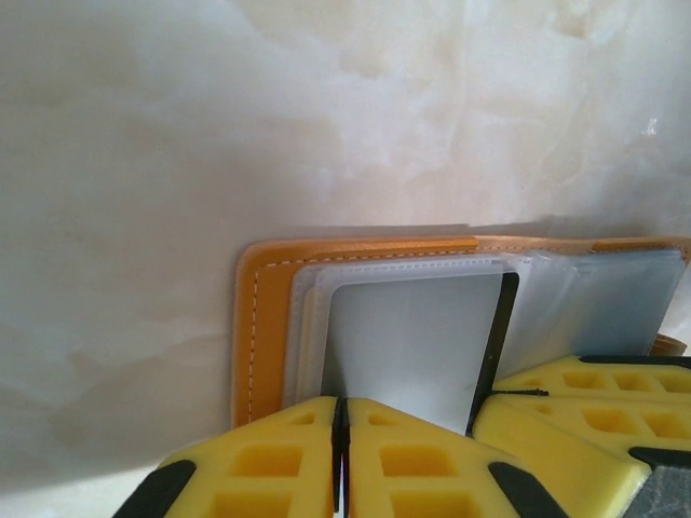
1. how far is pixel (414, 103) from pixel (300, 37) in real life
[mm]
26 mm
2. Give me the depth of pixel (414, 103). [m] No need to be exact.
0.08 m
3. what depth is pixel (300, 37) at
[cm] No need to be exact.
7 cm
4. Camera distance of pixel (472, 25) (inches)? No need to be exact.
3 in
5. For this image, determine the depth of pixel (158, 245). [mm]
71 mm
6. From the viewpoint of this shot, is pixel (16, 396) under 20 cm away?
Yes
